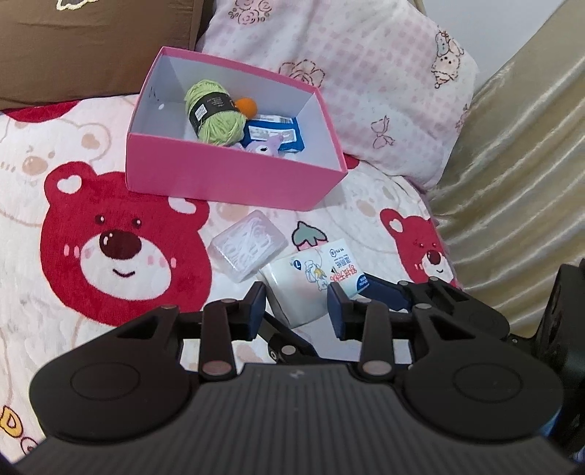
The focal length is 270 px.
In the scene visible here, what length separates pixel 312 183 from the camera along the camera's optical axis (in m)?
0.34

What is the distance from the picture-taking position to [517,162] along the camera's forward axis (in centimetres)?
60.7

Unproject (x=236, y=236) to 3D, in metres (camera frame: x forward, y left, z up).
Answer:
(0.306, 0.066, -0.011)

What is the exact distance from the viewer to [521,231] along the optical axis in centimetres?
56.3

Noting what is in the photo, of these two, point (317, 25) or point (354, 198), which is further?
point (354, 198)

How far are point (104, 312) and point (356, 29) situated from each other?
0.53m

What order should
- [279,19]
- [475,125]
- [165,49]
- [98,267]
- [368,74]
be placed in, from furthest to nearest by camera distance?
[475,125] > [368,74] > [279,19] > [165,49] > [98,267]

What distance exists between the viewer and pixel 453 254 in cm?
73.3

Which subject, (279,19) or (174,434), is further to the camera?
(279,19)

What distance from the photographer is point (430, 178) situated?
583 mm

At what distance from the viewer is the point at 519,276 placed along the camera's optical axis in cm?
54.9

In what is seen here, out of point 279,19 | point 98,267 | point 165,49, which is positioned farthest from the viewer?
point 279,19

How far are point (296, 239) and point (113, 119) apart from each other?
0.32 metres

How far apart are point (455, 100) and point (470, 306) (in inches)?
19.74

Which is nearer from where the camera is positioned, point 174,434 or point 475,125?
point 174,434

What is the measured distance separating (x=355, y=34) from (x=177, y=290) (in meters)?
0.46

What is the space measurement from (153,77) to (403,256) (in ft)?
1.59

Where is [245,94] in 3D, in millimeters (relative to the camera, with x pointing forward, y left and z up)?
(391, 77, 210)

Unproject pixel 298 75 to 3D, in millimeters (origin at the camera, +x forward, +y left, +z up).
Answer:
(405, -5, 252)

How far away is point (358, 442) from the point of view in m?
0.04

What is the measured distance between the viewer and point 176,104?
37.6 cm

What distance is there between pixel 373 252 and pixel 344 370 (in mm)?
382

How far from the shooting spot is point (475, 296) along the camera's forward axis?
64.8 centimetres
